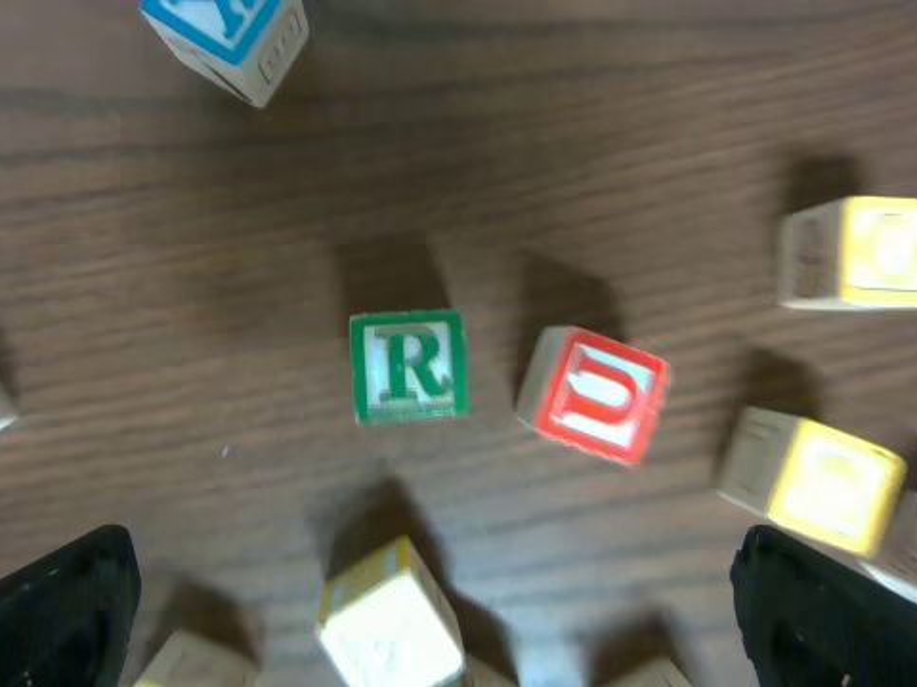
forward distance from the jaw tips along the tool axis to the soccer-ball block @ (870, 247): 9.3cm
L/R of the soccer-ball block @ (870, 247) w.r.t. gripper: right
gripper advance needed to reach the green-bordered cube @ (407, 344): 7.5cm
